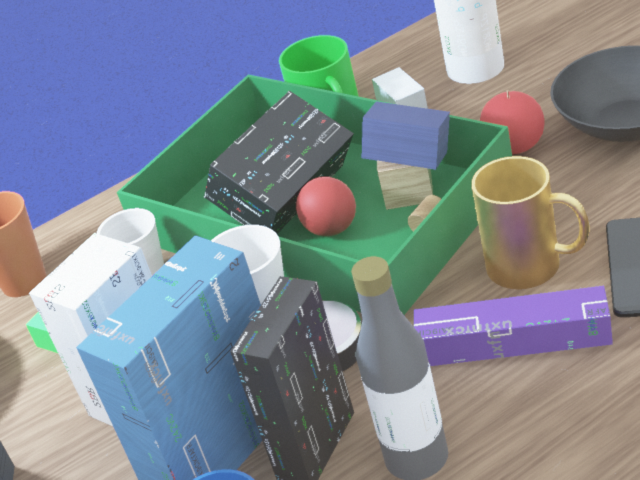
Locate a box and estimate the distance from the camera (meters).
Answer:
(179, 365), 1.065 meters

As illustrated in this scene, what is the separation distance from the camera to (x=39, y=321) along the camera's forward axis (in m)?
1.352

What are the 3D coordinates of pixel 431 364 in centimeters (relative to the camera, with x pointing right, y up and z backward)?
(11.1, -12.3, -121.9)

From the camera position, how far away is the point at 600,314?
117.2cm

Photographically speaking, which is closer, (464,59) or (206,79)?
(464,59)

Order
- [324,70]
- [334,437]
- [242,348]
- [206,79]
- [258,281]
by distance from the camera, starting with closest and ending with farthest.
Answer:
[242,348] < [334,437] < [258,281] < [324,70] < [206,79]

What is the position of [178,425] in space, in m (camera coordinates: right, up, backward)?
(-0.125, -0.164, -1.084)

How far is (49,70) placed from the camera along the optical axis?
3.386 meters

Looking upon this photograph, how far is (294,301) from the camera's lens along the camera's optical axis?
3.522ft

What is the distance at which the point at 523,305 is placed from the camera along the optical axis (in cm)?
120.4

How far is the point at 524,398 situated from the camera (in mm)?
1163

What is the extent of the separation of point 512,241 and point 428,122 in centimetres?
19.4

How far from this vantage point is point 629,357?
1175 mm

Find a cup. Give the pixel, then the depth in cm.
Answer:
[18,248], 140.9 cm

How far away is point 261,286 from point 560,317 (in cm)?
30.3

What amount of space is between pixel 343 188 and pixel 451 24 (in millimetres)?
309

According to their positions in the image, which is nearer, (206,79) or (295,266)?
(295,266)

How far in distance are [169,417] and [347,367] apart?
23.0 cm

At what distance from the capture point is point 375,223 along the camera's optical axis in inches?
55.59
